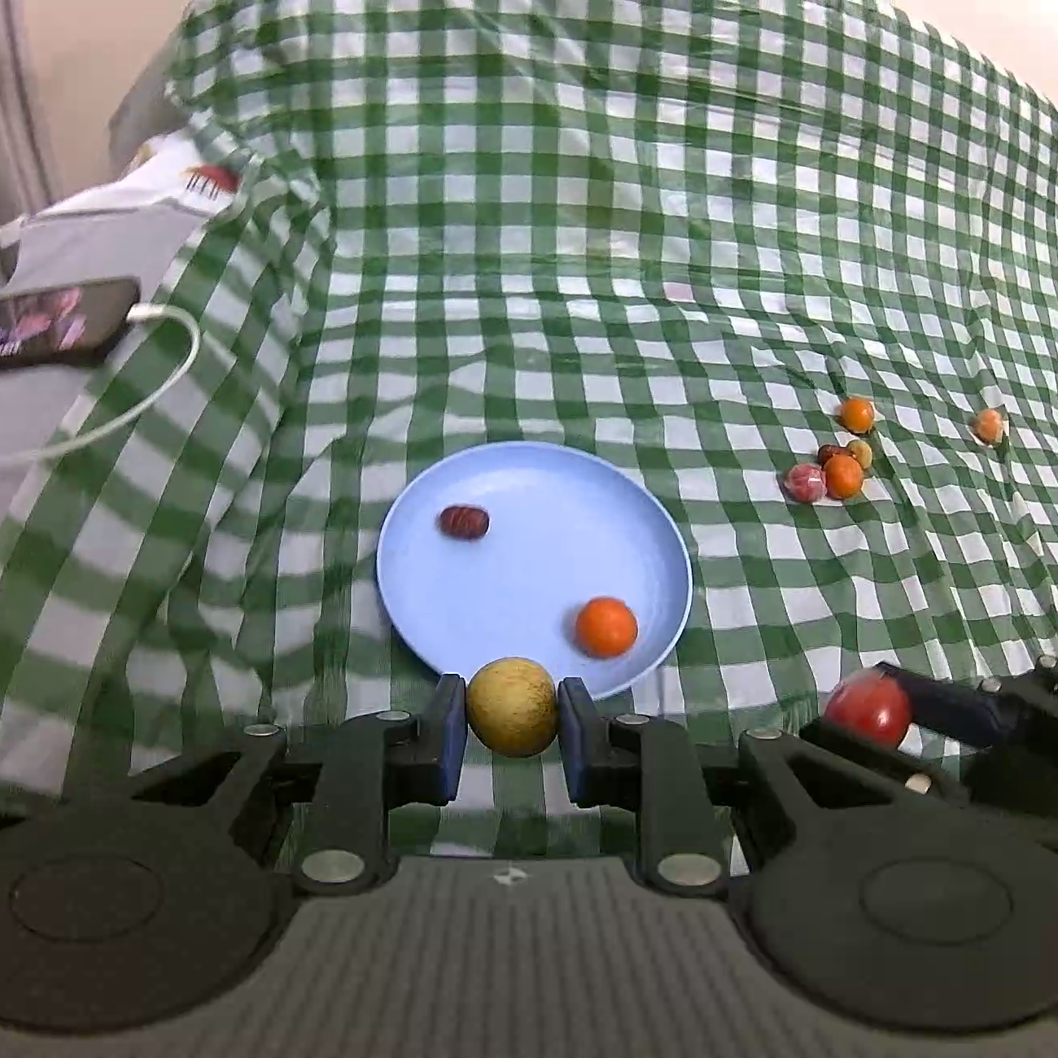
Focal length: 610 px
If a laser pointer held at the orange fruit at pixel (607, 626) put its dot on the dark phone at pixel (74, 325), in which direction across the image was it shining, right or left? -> left
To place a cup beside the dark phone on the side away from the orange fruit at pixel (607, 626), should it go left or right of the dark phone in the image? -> left
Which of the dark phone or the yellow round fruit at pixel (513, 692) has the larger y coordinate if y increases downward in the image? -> the yellow round fruit
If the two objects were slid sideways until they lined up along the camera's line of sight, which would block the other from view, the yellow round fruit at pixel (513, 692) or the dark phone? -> the yellow round fruit
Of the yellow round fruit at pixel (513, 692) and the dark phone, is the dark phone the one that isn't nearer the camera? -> yes
